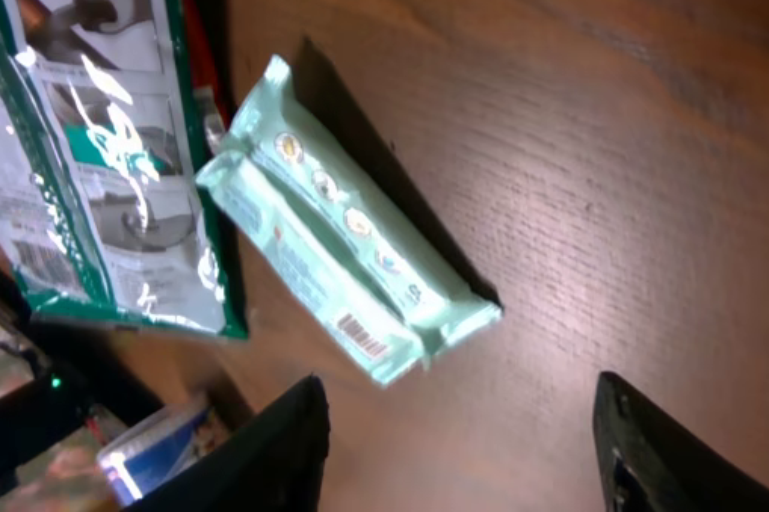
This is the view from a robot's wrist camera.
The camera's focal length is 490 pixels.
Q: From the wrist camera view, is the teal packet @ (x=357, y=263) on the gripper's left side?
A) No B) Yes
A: B
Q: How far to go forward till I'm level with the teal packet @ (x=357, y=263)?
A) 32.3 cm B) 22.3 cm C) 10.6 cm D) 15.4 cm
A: C
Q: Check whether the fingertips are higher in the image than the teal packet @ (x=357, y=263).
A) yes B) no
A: B
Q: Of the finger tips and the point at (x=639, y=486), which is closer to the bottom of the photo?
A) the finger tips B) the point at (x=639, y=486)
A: B
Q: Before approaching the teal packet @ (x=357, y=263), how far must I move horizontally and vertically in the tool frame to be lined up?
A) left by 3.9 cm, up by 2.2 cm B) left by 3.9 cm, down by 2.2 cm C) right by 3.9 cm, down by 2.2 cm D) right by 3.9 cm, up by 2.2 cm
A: B
